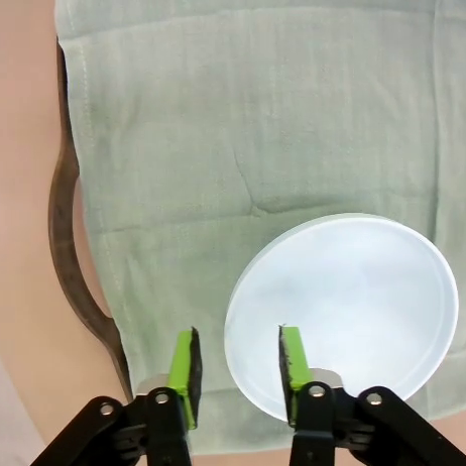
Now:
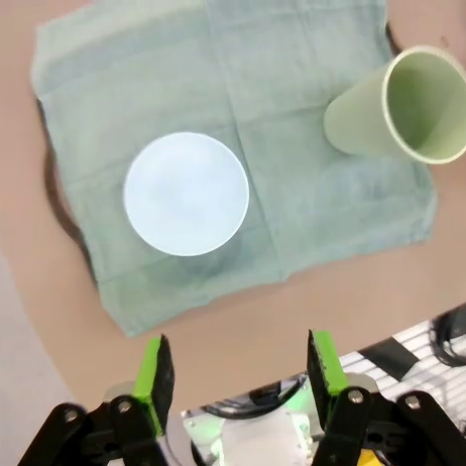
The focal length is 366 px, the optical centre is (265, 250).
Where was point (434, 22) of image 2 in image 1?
out of view
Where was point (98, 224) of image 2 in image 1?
[147, 317]
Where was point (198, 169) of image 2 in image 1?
[369, 276]
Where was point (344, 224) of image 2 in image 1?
out of view
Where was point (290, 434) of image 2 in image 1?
out of view
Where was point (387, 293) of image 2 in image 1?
out of view
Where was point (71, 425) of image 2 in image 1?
on the gripper
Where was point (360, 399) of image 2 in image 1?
on the gripper
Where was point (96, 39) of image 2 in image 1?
out of view
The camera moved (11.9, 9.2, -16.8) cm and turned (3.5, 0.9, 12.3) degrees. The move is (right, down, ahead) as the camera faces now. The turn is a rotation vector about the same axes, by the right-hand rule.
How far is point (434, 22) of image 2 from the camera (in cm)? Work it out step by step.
In image 1: out of view, so can't triangulate
Estimated depth ≈ 37.9 cm
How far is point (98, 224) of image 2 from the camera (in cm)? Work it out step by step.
In image 1: (147, 317)
Lens distortion: too large to triangulate
Estimated depth ≈ 36.5 cm
